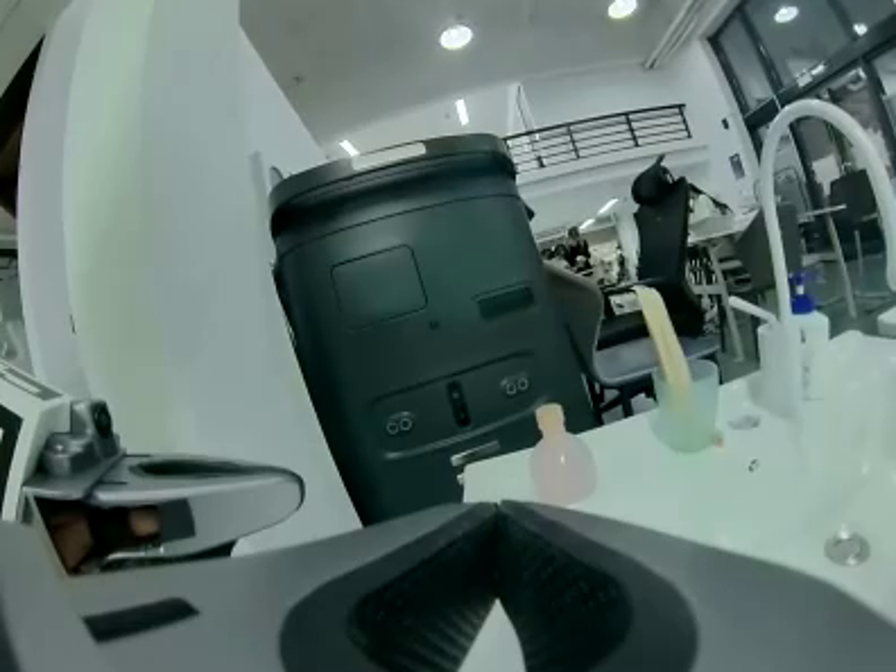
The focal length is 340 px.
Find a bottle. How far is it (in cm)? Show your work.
Location: (562, 460)
Opposite edges: (532, 454), (591, 454)
Size in pixels = 591 - 532 = 59 px
Physical size ≈ 6.5 cm
Depth = focal length * physical size / size in pixels = 340 * 6.5 / 59 = 37.5 cm
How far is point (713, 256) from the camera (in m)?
1.645
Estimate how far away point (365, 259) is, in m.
0.565
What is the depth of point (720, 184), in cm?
474.4
